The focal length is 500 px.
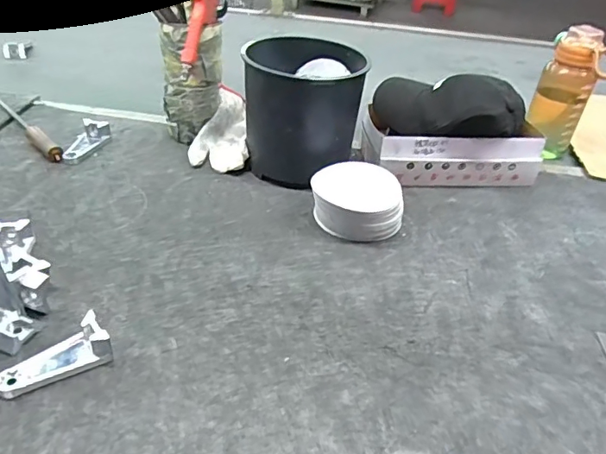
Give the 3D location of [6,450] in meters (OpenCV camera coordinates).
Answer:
(-0.236, 0.179, 0.402)

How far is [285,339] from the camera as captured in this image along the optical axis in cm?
52.2

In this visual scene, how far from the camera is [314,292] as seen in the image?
1.916 ft

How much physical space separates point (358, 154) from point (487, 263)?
0.319 metres

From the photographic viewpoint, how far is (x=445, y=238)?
2.271 feet

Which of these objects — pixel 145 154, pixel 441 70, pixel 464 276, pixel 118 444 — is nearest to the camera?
pixel 118 444

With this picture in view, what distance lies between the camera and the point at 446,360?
52.1 centimetres

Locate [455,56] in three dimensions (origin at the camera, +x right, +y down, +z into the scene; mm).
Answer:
(444, -497, 1470)

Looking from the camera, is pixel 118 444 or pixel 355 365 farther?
pixel 355 365

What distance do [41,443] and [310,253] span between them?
0.348 meters

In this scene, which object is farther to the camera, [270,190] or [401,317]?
[270,190]

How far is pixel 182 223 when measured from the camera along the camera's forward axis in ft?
2.185

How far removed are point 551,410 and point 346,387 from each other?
0.644 feet

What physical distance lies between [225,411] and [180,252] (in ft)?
0.756

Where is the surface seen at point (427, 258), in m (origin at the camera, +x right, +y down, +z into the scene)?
(0.162, 0.041, 0.654)

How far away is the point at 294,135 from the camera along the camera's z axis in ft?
2.305

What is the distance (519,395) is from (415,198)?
13.40 inches

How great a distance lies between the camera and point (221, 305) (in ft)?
1.813

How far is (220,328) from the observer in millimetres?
526

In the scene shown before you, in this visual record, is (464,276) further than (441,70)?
No

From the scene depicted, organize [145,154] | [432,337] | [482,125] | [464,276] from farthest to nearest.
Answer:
[145,154], [482,125], [464,276], [432,337]

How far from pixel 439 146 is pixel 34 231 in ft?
1.872

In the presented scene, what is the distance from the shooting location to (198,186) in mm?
742
